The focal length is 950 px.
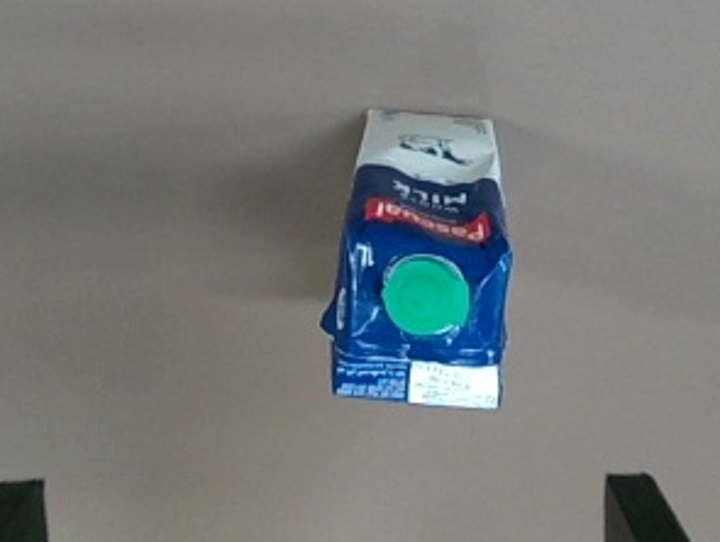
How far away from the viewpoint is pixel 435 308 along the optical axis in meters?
0.38

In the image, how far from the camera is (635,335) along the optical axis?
1.994ft

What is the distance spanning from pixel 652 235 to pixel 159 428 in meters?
0.34

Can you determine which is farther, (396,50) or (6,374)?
(6,374)

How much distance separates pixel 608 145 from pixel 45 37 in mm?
344

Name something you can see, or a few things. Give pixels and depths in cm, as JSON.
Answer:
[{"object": "milk", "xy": [421, 267], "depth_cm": 38.2}]

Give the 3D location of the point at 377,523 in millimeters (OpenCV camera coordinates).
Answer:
(12, 169, 667)

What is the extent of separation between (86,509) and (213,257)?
20.7 centimetres

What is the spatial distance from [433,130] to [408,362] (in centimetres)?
16.8

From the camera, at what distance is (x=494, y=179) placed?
46.1 cm

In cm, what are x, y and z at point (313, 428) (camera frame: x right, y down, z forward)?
(-3.0, 10.2, 64.3)

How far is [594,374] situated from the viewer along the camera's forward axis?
0.62 metres

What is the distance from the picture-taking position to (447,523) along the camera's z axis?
0.67 m

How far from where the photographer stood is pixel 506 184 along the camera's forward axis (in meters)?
0.57

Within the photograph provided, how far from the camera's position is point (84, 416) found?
0.65 meters

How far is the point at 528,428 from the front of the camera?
63.6 cm

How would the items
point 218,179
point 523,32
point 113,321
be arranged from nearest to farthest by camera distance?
1. point 523,32
2. point 218,179
3. point 113,321

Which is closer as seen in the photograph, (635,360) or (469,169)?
(469,169)
